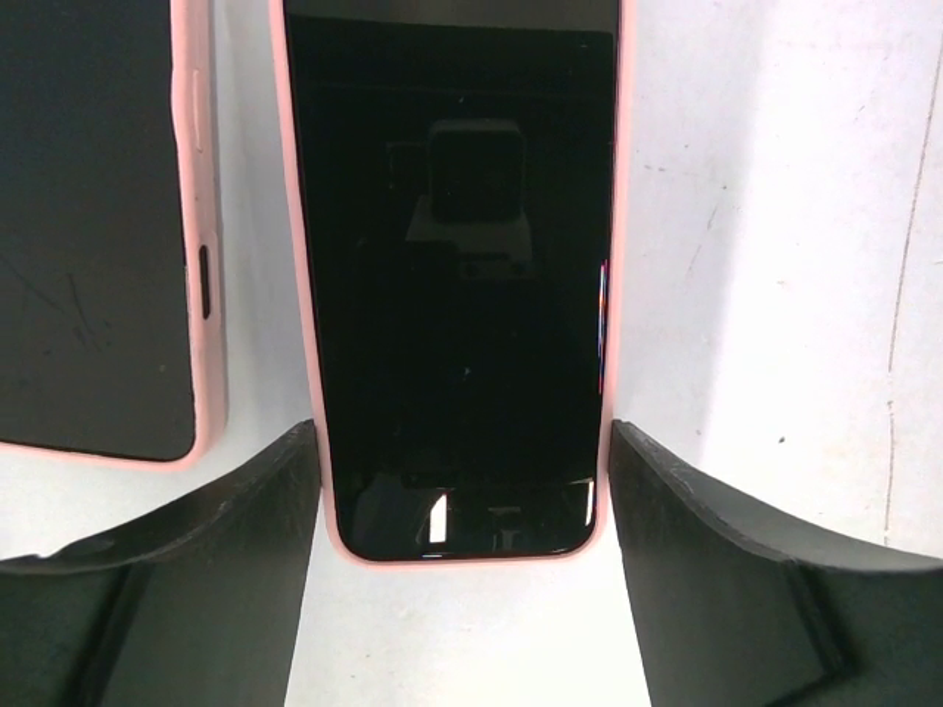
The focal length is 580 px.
Query: Along the approach direction, how far must the gripper still advance to reach the phone located at (457, 195)?
Result: 0.8 inches
